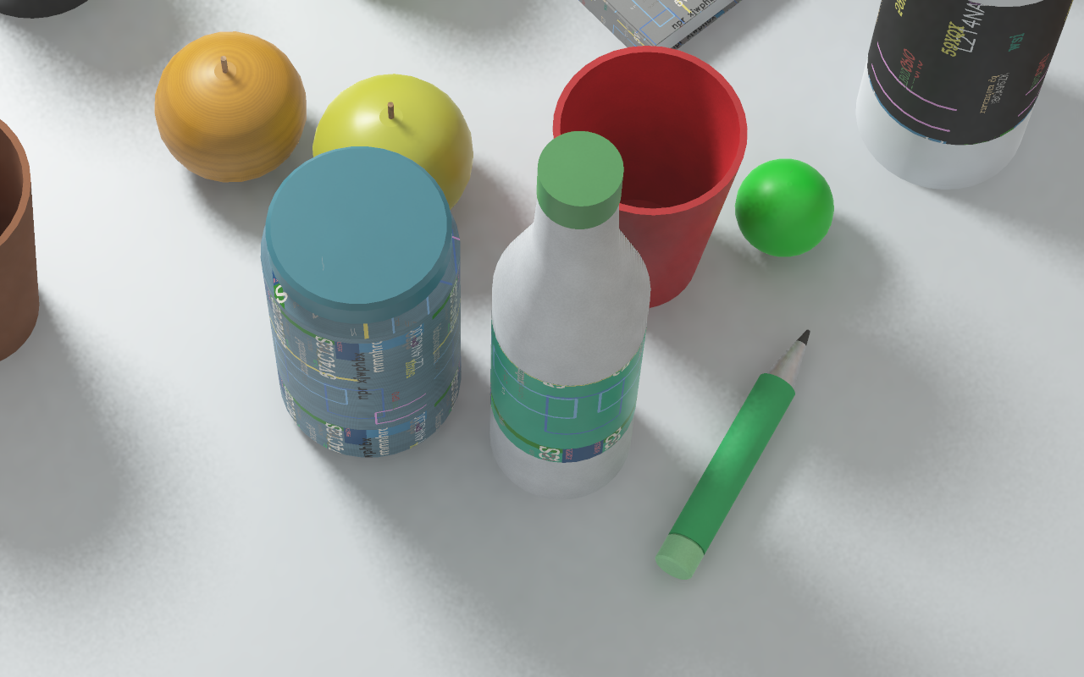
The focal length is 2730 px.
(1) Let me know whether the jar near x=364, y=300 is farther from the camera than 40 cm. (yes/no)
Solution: Yes.
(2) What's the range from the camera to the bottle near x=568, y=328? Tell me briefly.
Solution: Roughly 100.7 cm from the viewpoint.
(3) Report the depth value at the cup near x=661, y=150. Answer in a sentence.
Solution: I'd estimate 116.7 cm.
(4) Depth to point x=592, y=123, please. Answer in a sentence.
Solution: The depth is 113.9 cm.
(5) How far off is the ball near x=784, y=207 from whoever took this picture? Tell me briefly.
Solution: 116.0 cm from the camera.
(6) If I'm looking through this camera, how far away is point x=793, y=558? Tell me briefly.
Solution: Around 113.4 cm.
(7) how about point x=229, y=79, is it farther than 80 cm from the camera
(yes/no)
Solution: Yes.
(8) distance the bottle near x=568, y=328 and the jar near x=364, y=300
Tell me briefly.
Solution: Looks like 7.9 cm.
